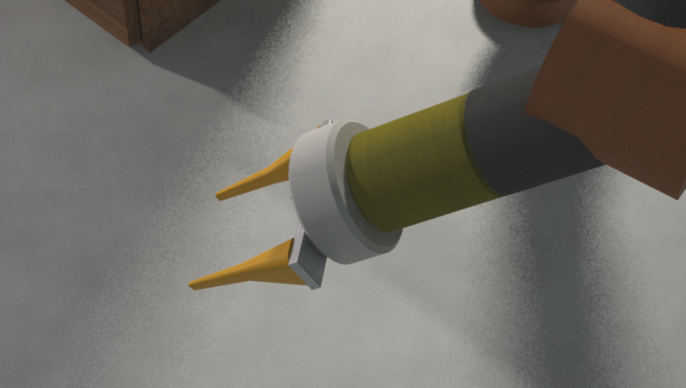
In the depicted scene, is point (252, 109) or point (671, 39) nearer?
point (671, 39)

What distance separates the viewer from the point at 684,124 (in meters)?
0.49

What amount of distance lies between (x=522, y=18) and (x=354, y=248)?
0.44 meters

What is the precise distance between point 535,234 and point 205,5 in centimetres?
31.8

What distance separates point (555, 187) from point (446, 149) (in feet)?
1.16

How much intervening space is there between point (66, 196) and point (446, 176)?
15.38 inches

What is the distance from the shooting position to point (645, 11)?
50.8 cm

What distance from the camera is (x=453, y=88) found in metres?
0.93

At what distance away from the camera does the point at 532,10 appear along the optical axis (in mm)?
950

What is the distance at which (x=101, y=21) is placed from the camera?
36.64 inches

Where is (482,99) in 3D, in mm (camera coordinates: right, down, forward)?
(62, -42, 539)

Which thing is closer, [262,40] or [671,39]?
[671,39]

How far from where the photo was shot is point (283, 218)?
33.51 inches

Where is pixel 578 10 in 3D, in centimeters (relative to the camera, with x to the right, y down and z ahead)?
(9.8, -7.6, 50.5)

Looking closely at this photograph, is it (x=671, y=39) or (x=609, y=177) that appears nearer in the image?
(x=671, y=39)

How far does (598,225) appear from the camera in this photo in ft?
2.82

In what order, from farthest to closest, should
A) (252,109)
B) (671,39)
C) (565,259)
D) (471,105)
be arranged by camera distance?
(252,109) → (565,259) → (471,105) → (671,39)

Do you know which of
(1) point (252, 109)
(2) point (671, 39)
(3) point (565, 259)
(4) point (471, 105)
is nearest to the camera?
(2) point (671, 39)

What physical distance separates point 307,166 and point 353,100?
353 millimetres

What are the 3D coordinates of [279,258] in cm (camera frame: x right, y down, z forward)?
(-3.0, 3.0, 57.4)

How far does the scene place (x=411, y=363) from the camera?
790 millimetres

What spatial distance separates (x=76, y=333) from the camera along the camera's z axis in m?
0.79

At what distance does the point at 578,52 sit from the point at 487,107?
52mm
